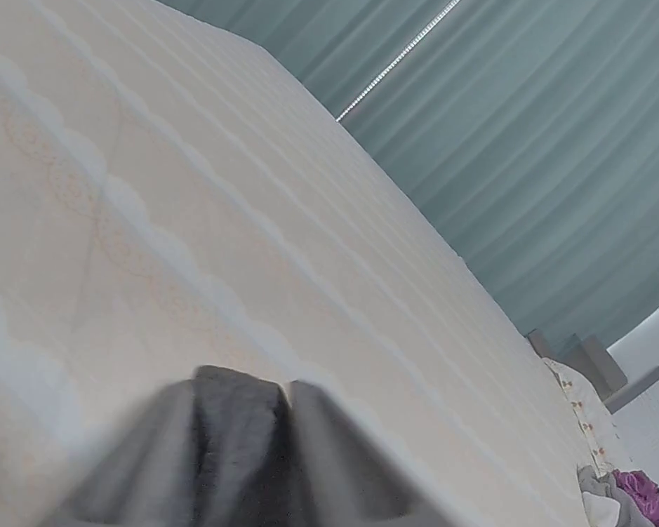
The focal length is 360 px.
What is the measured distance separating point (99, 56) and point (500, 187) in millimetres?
1489

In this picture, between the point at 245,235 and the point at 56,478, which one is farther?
the point at 245,235

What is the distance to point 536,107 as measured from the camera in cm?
125.1

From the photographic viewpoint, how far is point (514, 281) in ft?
5.183

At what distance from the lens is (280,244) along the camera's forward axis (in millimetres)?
216

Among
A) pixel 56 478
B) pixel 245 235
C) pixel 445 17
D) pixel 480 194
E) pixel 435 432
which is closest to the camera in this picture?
pixel 56 478

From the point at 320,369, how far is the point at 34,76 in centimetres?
19.6

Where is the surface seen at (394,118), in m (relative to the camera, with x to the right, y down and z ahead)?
(0.259, -0.539, 1.320)

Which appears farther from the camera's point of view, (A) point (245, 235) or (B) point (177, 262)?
(A) point (245, 235)

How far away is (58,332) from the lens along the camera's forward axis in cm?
8.0

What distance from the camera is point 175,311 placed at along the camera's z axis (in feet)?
0.395

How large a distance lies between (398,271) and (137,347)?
12.84 inches

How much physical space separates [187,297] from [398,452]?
0.443 feet

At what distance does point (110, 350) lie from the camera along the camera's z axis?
9.1 cm

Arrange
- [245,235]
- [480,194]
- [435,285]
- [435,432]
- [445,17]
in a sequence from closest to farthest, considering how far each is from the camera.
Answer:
[245,235]
[435,432]
[435,285]
[445,17]
[480,194]

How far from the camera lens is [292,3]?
1.159 metres

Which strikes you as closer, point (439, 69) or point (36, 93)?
point (36, 93)

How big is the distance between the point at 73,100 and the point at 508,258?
5.447ft

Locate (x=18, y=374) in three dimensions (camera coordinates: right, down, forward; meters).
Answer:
(-0.070, 0.030, 0.065)

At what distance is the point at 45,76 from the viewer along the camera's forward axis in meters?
0.125

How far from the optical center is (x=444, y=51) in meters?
1.192

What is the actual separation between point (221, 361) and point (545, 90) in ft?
5.077

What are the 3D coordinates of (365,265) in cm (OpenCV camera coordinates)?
(3.1, 0.2, 31.7)
